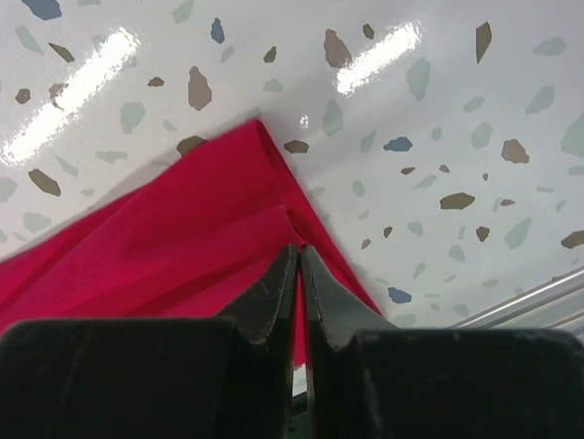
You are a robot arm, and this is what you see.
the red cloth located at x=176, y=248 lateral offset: left 8 cm
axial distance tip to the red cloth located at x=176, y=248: 5 cm
